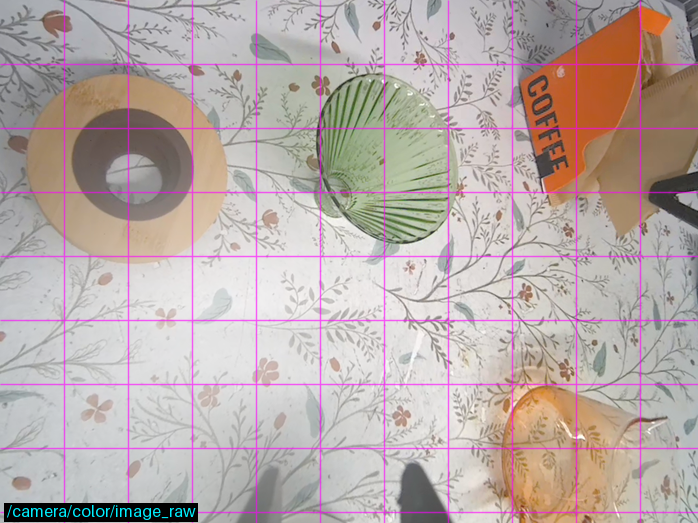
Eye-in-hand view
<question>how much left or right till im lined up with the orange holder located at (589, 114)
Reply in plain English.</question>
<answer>222 mm to the right, roughly.</answer>
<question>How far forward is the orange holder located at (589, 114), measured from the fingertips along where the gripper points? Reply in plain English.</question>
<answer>Around 325 mm to go.</answer>
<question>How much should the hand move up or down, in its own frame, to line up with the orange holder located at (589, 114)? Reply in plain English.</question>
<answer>Offset is 8 mm up.</answer>
